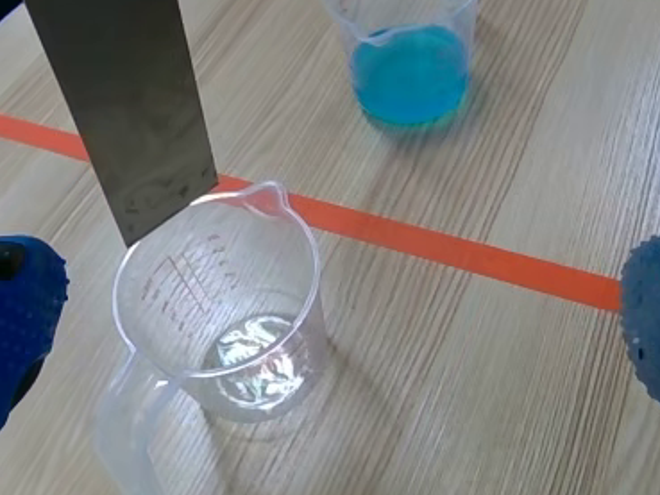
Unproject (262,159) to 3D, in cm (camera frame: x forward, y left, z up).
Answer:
(46.4, 4.5, 5.8)

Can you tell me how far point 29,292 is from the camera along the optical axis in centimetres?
10.1

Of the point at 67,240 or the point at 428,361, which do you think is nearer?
the point at 428,361

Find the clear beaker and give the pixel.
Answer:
(224, 326)

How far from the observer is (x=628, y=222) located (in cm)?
39.1

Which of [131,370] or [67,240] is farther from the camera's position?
[67,240]

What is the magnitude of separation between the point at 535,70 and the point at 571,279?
165 millimetres

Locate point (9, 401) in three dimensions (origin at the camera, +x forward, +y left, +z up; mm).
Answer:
(100, 47, -23)

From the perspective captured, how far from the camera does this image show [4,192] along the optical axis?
1.599 ft

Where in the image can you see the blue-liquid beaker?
(410, 25)

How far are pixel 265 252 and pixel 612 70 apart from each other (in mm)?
265

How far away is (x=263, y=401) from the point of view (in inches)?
13.20

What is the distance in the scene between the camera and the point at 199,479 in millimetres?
343

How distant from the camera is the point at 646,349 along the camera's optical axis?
0.359ft

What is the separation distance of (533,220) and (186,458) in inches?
8.94

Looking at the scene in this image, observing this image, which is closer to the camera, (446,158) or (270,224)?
(270,224)

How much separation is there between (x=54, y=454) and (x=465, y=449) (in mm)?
211

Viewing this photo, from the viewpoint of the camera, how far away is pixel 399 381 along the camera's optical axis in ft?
1.170

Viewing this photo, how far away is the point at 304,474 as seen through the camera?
0.336m
